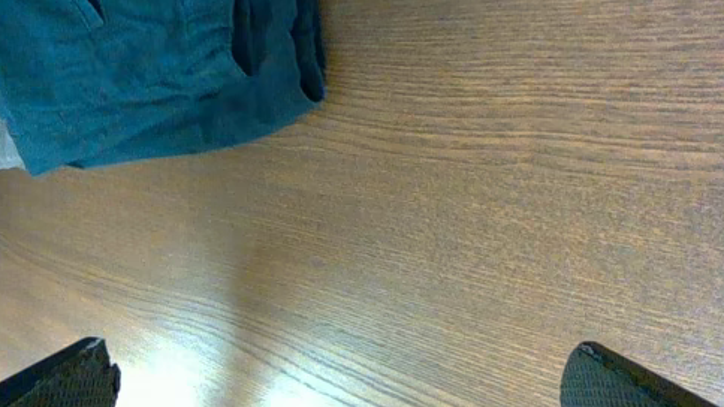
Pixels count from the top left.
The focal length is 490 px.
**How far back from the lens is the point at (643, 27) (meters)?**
It's 0.22 m away.

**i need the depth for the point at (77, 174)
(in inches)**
The depth is 19 in.

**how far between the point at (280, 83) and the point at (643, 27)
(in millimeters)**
roughly 208 mm

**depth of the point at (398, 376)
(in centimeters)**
I'd say 30 cm.

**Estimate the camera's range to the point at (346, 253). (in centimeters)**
Depth: 32 cm.

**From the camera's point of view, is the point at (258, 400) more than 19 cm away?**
Yes.

